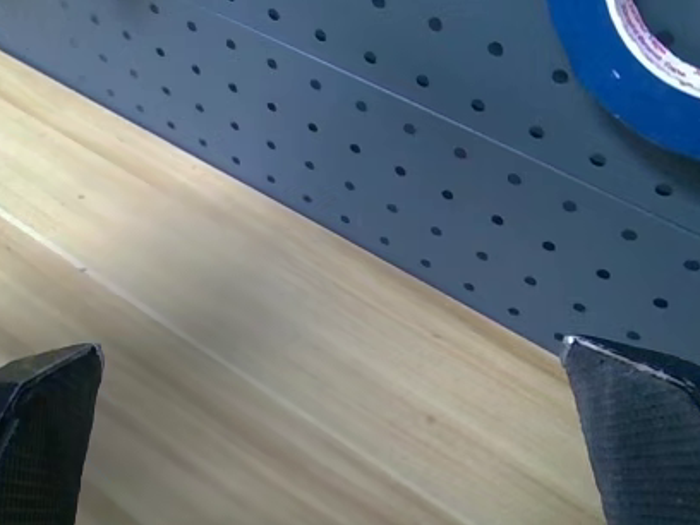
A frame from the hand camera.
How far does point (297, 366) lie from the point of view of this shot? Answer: 31.6 centimetres.
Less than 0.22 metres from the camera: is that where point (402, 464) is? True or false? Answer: False.
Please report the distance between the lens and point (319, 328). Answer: 33.1 centimetres.
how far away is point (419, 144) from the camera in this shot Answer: 32.2 centimetres.
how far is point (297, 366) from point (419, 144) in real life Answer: 11.6 centimetres.
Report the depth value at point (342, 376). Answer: 31.6 centimetres.
